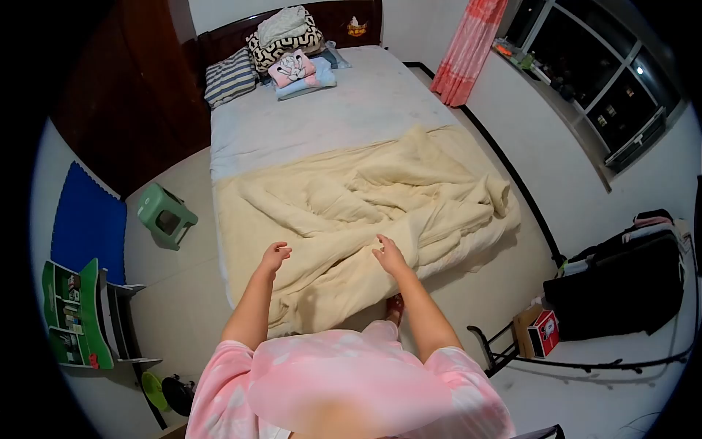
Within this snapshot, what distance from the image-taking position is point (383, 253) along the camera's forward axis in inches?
24.67

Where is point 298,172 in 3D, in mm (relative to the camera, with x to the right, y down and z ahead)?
(-401, -301, 1166)

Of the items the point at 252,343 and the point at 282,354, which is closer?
the point at 282,354

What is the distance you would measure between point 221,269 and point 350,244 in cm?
71.2

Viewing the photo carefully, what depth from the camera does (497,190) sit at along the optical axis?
41.94 inches

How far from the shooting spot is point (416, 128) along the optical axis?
1.431 meters

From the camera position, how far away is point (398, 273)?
22.36 inches

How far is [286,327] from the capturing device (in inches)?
36.64

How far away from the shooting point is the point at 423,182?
120.5 cm

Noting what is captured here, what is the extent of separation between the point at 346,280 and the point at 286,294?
27.6 cm

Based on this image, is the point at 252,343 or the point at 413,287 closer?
the point at 252,343

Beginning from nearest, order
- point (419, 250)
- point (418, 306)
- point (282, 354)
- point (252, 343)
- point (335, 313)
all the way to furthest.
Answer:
point (282, 354) < point (252, 343) < point (418, 306) < point (335, 313) < point (419, 250)

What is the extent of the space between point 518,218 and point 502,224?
192mm

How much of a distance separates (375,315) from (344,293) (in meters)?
0.697

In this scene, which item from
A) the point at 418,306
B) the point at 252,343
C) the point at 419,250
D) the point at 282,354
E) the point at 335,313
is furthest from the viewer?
the point at 419,250

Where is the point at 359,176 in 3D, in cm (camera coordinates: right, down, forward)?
(-6.0, -26.6, 115.9)

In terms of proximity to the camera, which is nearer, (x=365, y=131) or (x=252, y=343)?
(x=252, y=343)

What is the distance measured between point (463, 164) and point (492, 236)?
0.485 m

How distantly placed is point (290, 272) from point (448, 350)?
75.9 centimetres

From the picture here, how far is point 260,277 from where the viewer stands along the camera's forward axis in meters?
0.493

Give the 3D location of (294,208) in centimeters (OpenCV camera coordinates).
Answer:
(-38.0, -9.3, 106.4)

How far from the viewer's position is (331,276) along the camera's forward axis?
0.966m

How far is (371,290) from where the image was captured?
95.0 centimetres
